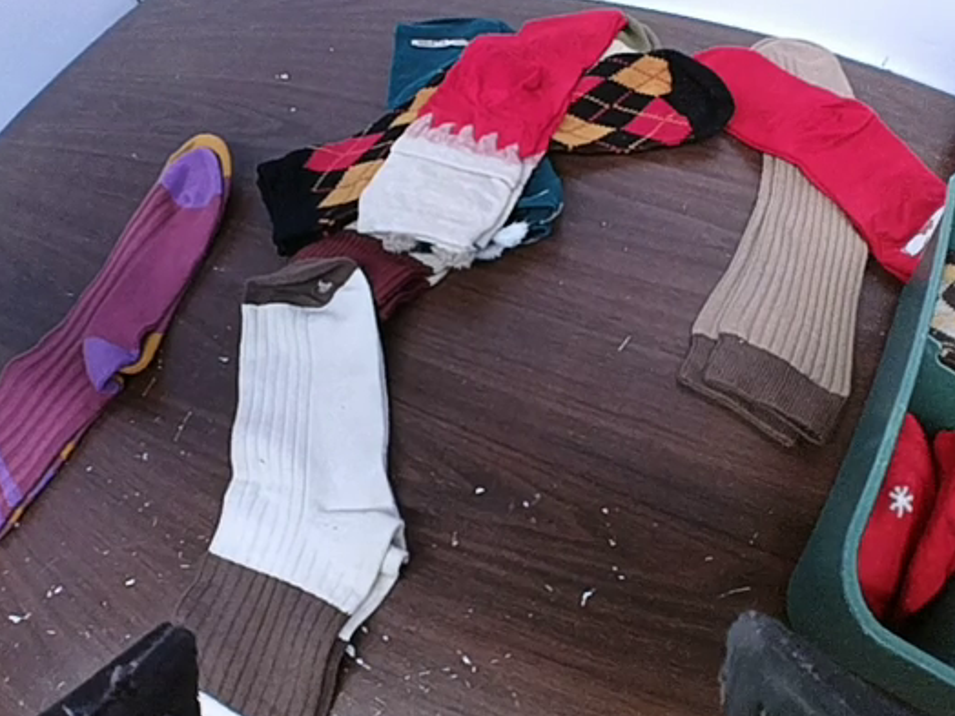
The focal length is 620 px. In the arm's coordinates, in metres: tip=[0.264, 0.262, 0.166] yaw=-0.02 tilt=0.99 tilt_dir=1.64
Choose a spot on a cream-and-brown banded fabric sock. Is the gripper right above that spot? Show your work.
Cream-and-brown banded fabric sock: at (307, 552)
Spot straight below the gripper: (518, 683)
Offset right in the image: about -0.090 m
Offset up in the image: about 0.056 m
Image right, in the arm's axes = (cos(yaw), sin(yaw)) = (cos(-0.02), sin(-0.02)) = (1.000, -0.020)
Image up, in the arm's axes = (-sin(yaw), cos(yaw)) = (0.020, 1.000)
Move = offset right * image right + offset up * image up = -0.090 * (1.000, -0.020) + 0.056 * (0.020, 1.000) = (-0.089, 0.058) m
New position = tip + move = (0.264, 0.262) + (-0.089, 0.058) = (0.175, 0.320) m
Length of the move = sqrt((-0.089)^2 + 0.058^2) = 0.106 m
Lined up (within 0.02 m)? 0.106 >= 0.02, so no
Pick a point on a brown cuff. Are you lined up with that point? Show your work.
Brown cuff: at (266, 634)
Spot straight below the gripper: (518, 683)
Offset right in the image: about -0.109 m
Offset up in the image: about 0.019 m
Image right, in the arm's axes = (cos(yaw), sin(yaw)) = (cos(-0.02), sin(-0.02)) = (1.000, -0.020)
Image up, in the arm's axes = (-sin(yaw), cos(yaw)) = (0.020, 1.000)
Move = offset right * image right + offset up * image up = -0.109 * (1.000, -0.020) + 0.019 * (0.020, 1.000) = (-0.109, 0.021) m
New position = tip + move = (0.264, 0.262) + (-0.109, 0.021) = (0.155, 0.283) m
Length of the move = sqrt((-0.109)^2 + 0.021^2) = 0.111 m
Lined up (within 0.02 m)? 0.111 >= 0.02, so no
